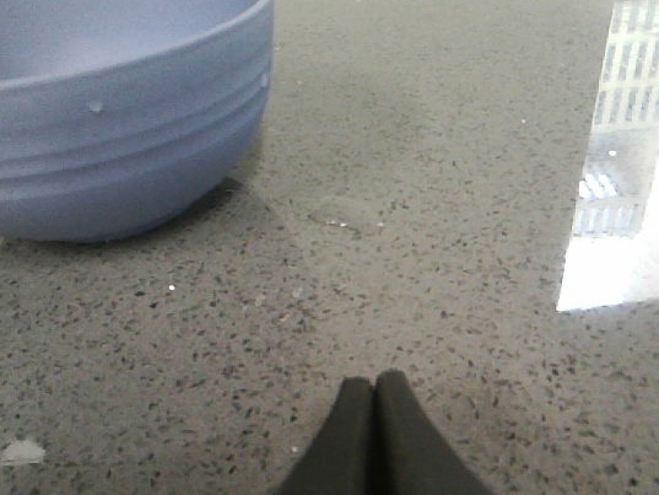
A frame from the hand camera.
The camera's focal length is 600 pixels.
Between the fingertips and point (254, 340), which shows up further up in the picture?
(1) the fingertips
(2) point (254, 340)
2
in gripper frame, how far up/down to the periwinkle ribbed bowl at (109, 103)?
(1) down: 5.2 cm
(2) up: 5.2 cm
2
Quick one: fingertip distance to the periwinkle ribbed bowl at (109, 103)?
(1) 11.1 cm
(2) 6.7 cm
1
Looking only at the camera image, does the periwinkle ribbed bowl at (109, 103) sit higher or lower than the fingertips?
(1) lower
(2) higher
2
